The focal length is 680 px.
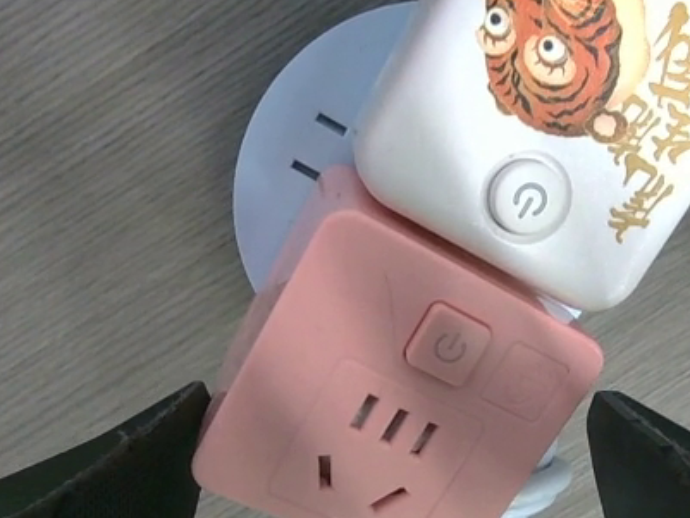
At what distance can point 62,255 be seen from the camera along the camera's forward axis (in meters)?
0.202

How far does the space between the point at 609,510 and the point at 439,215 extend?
0.230 ft

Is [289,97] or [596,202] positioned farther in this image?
[289,97]

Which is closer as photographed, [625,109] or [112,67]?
[625,109]

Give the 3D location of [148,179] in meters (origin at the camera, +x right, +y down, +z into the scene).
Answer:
(-0.054, -0.022, 0.197)

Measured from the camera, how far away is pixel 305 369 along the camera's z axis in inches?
4.61

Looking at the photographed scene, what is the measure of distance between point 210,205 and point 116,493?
109mm

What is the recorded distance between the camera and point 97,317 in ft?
0.678

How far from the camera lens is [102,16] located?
0.610 feet

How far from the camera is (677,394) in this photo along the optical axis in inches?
8.72

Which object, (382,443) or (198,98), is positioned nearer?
(382,443)

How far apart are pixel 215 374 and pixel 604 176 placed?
5.55 inches

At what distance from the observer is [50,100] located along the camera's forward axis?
0.626 ft

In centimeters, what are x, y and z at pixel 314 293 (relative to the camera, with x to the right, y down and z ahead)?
(-0.5, 0.6, 11.4)

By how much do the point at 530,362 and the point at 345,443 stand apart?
37 millimetres

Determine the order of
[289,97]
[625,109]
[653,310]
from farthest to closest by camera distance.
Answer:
[653,310], [289,97], [625,109]

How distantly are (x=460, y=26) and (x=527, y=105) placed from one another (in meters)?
0.016

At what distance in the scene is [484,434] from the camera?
121 mm

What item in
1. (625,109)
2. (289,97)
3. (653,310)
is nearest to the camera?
(625,109)

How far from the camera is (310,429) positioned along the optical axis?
12.0 cm

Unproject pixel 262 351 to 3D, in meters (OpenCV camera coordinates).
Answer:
(-0.014, 0.016, 0.116)

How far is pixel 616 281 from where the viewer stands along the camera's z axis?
0.378 feet

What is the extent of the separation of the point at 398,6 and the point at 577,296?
0.096m
